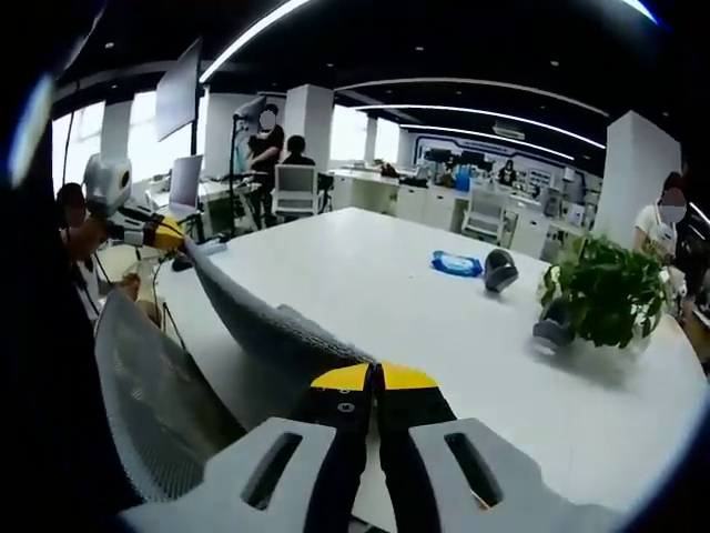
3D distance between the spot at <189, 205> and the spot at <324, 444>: 43.6in
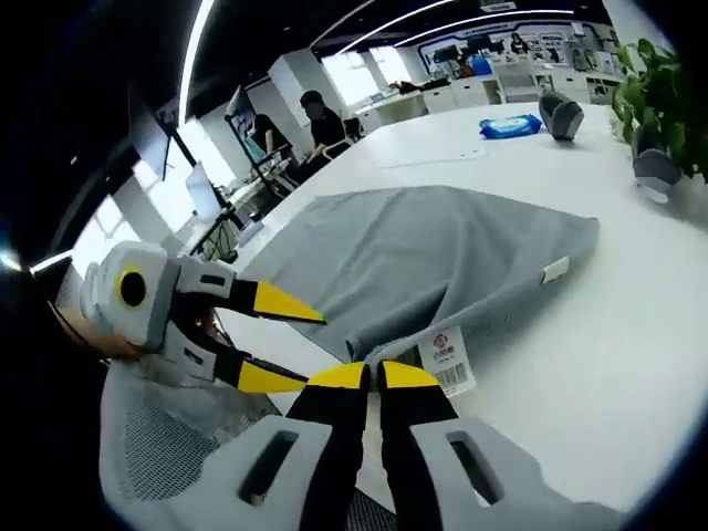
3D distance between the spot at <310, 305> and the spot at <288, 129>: 204.6in
